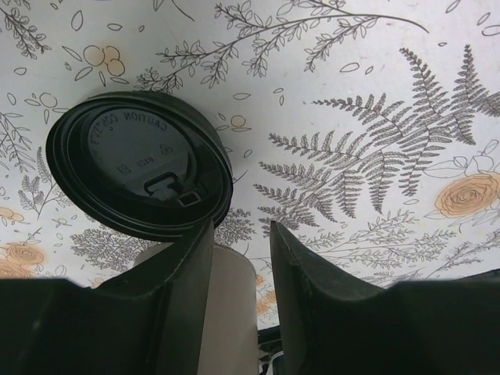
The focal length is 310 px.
Prompt: Please tell me the depth of the lid as seen from the camera.
Response: 0.161 meters

Prompt: how wide would u say the lid is
Response: 0.091 meters

